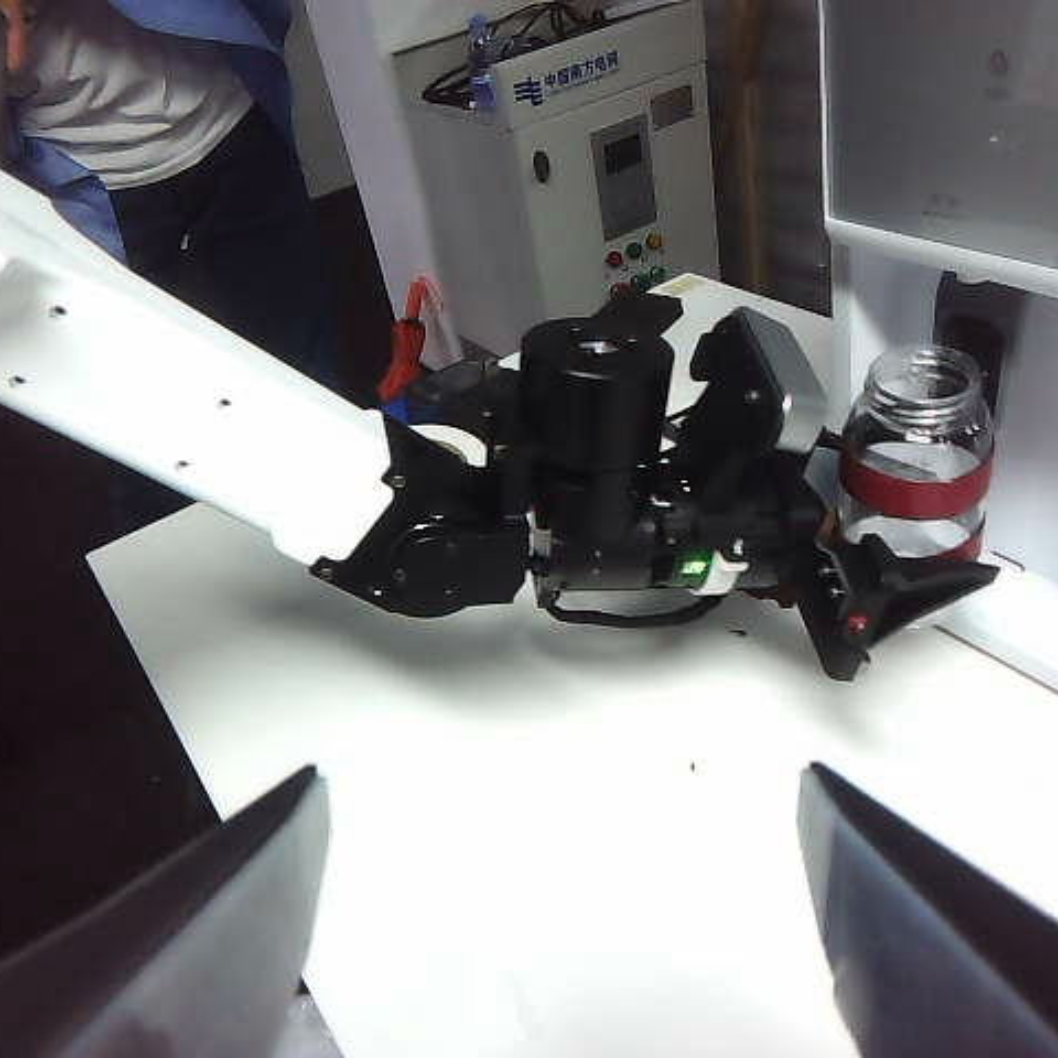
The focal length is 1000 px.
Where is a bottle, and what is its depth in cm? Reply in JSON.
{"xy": [915, 457], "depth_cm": 42.7}
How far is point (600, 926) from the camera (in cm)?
44.1
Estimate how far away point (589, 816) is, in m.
0.49
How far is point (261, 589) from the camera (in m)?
0.69
